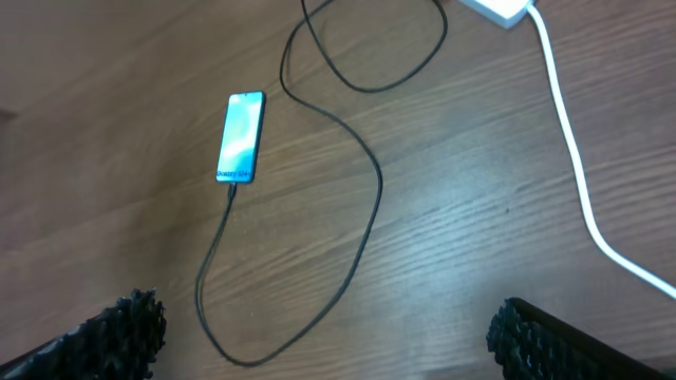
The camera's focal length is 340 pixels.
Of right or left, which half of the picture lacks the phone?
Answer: right
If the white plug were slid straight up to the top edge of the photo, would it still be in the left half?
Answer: no
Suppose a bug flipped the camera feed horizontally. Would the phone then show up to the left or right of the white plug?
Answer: right
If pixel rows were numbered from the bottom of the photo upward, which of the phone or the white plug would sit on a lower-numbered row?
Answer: the phone
